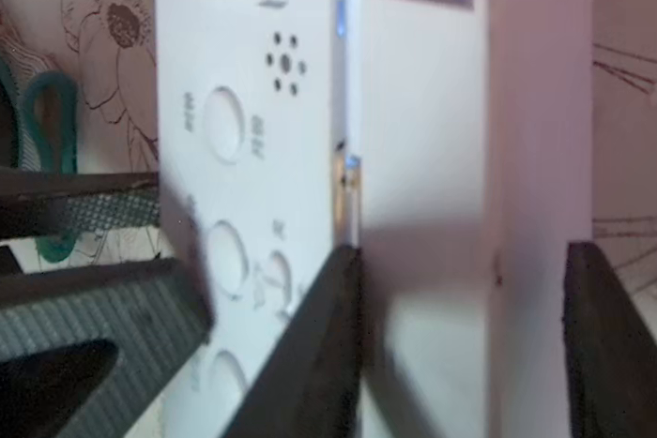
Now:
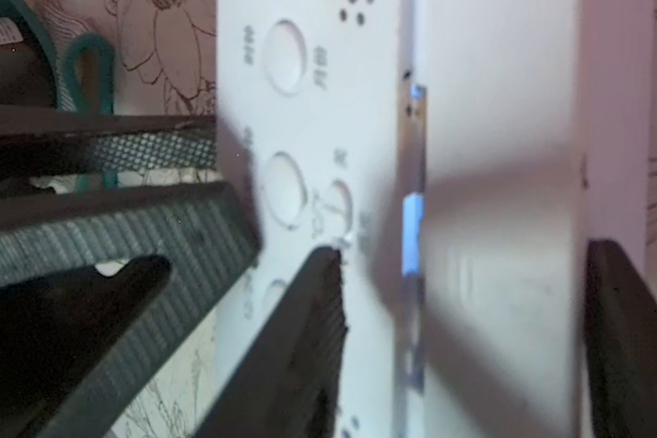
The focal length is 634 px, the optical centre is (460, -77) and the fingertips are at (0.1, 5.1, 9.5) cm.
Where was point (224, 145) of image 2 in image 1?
[169, 213]
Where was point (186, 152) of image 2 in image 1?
[143, 211]
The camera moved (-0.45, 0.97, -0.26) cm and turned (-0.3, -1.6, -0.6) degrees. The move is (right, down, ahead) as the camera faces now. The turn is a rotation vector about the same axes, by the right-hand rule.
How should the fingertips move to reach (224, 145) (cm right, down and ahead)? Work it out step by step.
Match in image 1: (169, 213)
Lens distortion: small
Corrected for the turn = (169, 213) rotated by (0.3, 1.6, 0.6) degrees = (188, 203)
Parallax in y = 203 - 145 = 58 px
Pixels from centre = 203 - (-77) = 280 px
Depth = (focal length * move down - pixels from centre * move ahead) / parallax = (634 * 0.97 - 280 * (-0.26)) / 58 = (614.98 - (-72.8)) / 58 = 687.78 / 58 = 11.9 cm
Right of the camera: about -4.4 cm
Down from the camera: about 3.9 cm
Offset = (right, down, depth) - fingertips = (-4.4, 3.9, 11.9) - (0.1, 5.1, 9.5) = (-4.5, -1.2, 2.4) cm
Is that point where the fingertips would close? no
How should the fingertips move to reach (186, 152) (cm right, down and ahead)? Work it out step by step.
Match in image 1: (143, 211)
Lens distortion: small
Corrected for the turn = (143, 211) rotated by (0.3, 1.6, 0.6) degrees = (163, 200)
Parallax in y = 200 - 152 = 48 px
Pixels from centre = 200 - (-77) = 277 px
Depth = (focal length * move down - pixels from centre * move ahead) / parallax = (634 * 0.97 - 277 * (-0.26)) / 48 = (614.98 - (-72.02)) / 48 = 687 / 48 = 14.3 cm
Right of the camera: about -6.2 cm
Down from the camera: about 4.8 cm
Offset = (right, down, depth) - fingertips = (-6.2, 4.8, 14.3) - (0.1, 5.1, 9.5) = (-6.3, -0.3, 4.8) cm
Is that point where the fingertips would close? no
